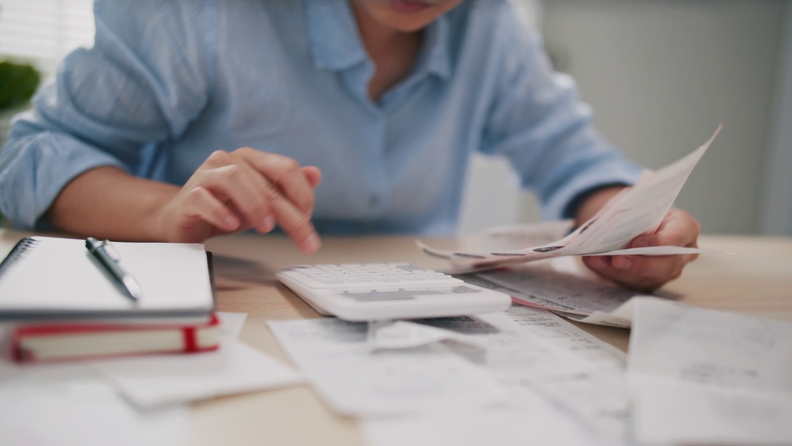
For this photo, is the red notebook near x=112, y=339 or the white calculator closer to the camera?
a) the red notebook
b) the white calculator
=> a) the red notebook
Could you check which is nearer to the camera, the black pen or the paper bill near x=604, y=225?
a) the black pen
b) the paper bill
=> a) the black pen
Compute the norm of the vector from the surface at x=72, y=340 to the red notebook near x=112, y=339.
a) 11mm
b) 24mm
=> b) 24mm
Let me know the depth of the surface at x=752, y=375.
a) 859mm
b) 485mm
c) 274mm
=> b) 485mm
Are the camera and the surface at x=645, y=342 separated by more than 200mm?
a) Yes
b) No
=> a) Yes
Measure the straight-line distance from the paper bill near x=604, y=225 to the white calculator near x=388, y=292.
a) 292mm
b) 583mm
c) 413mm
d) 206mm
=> d) 206mm
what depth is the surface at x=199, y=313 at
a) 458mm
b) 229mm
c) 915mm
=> a) 458mm
